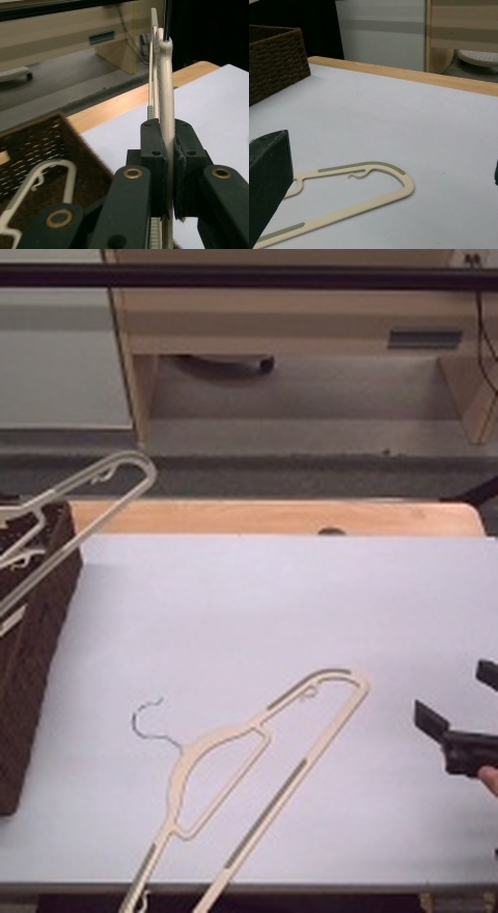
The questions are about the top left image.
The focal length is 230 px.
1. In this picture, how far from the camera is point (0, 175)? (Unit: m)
Around 0.353 m
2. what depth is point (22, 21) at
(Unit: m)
Around 1.257 m
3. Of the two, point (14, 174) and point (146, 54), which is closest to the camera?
Point (14, 174)
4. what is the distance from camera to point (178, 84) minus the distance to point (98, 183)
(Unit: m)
Around 0.362 m
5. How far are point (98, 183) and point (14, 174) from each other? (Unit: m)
Around 0.145 m
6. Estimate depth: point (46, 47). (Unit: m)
Around 1.409 m
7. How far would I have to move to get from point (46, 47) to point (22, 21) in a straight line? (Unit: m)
Around 0.191 m
